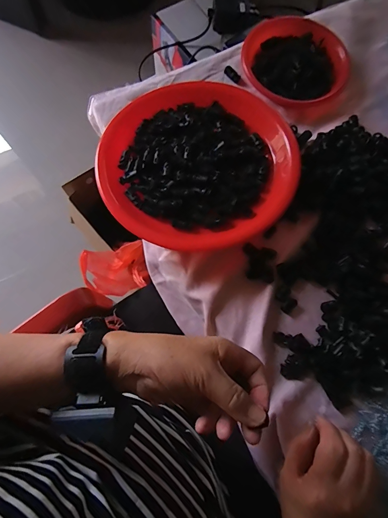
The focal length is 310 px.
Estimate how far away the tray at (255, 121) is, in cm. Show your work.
Edge pixels: (95, 165), (300, 165)
Actual span ~ 27.8 cm
Span in pixels = 300 - 95 = 205 px
Depth = focal length * actual span / span in pixels = 310 * 27.8 / 205 = 42.0 cm
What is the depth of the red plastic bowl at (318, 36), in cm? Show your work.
Edge pixels: (241, 62), (350, 63)
Actual span ~ 16.6 cm
Span in pixels = sqrt((350 - 241)**2 + (63 - 62)**2) = 109 px
Depth = focal length * actual span / span in pixels = 310 * 16.6 / 109 = 47.2 cm
